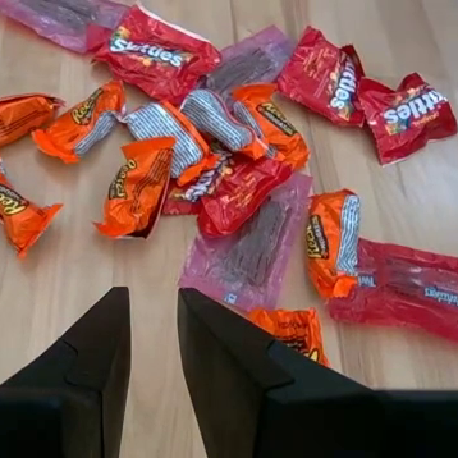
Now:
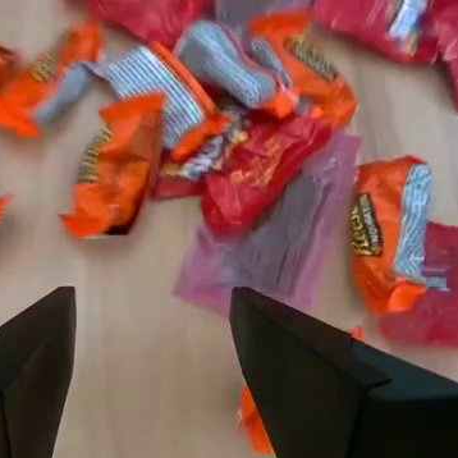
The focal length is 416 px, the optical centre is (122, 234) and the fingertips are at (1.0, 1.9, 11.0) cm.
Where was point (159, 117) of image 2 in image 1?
[169, 154]
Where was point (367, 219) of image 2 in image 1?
[318, 233]
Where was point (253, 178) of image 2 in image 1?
[237, 201]
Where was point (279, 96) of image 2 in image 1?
[254, 144]
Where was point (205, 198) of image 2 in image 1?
[201, 215]
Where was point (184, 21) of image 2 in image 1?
[185, 86]
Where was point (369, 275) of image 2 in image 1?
[319, 272]
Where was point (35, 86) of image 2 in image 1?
[76, 127]
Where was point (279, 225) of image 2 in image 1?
[255, 236]
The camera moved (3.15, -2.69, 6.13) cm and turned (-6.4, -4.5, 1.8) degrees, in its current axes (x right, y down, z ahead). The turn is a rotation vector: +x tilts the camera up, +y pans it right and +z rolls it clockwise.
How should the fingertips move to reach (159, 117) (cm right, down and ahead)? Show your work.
In image 1: (169, 154)
Lens distortion: small
With the camera's turn undone = (169, 154) rotated by (6.4, 4.5, -1.8) degrees = (201, 101)
Disparity in x = 201 - 159 = 42 px
Pixels from centre = 201 - 122 = 79 px
Depth = (focal length · move right - pixels from centre · move ahead) / disparity = (416 · 3.15 - 79 · 6.13) / 42 = (1310.4 - 484.27) / 42 = 826.13 / 42 = 19.7 cm
Right of the camera = (x - centre x) · depth / focal length = (159 - 122) · 19.7 / 416 = 1.8 cm
Down from the camera = (y - centre y) · depth / focal length = (117 - 234) · 19.7 / 416 = -5.5 cm
Offset = (right, down, depth) - fingertips = (1.8, -5.5, 19.7) - (1.0, 1.9, 11.0) = (0.8, -7.4, 8.7) cm
If I closed now, would that point be between the fingertips? no
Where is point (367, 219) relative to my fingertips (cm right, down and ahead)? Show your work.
In image 1: (318, 233)
Lens distortion: small
With the camera's turn undone = (318, 233) rotated by (6.4, 4.5, -1.8) degrees = (360, 178)
Disparity in y = 178 - 219 = -41 px
Pixels from centre = 178 - 234 = -56 px
Depth = (focal length · move down - pixels from centre · move ahead) / disparity = (416 · (-2.69) - (-56) · 6.13) / (-41) = (-1119.04 - (-343.28)) / (-41) = -775.76 / (-41) = 18.9 cm
Right of the camera = (x - centre x) · depth / focal length = (367 - 122) · 18.9 / 416 = 11.1 cm
Down from the camera = (y - centre y) · depth / focal length = (219 - 234) · 18.9 / 416 = -0.7 cm
Offset = (right, down, depth) - fingertips = (11.1, -0.7, 18.9) - (1.0, 1.9, 11.0) = (10.1, -2.6, 7.9) cm
If I closed now, would that point be between the fingertips? no
